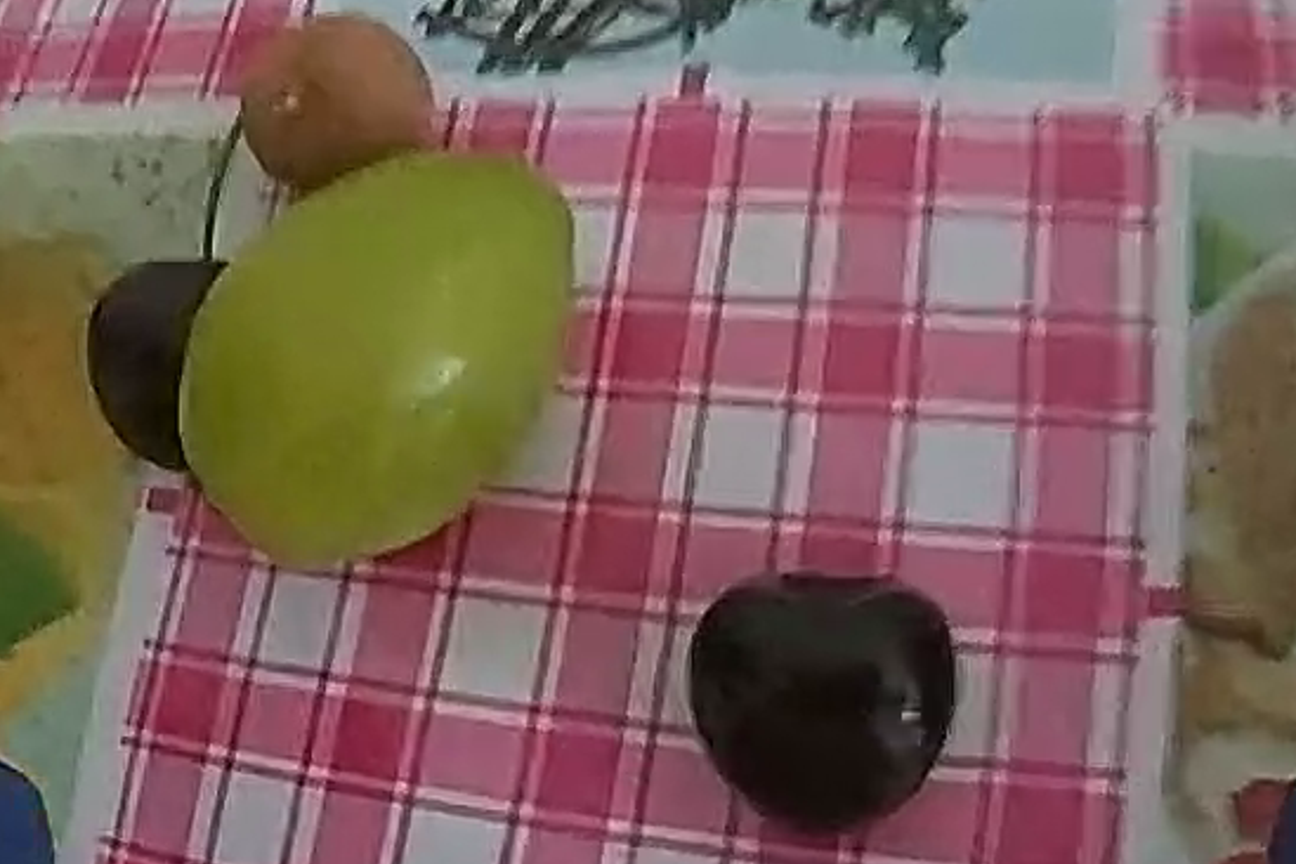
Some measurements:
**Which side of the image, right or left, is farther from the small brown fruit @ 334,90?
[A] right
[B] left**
[A]

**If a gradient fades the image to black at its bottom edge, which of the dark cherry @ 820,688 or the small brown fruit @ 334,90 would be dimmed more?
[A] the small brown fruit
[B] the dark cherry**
[B]

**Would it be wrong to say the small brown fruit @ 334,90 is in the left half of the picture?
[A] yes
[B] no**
[B]

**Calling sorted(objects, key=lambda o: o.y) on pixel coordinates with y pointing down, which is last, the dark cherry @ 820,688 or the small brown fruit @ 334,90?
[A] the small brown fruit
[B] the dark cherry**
[B]

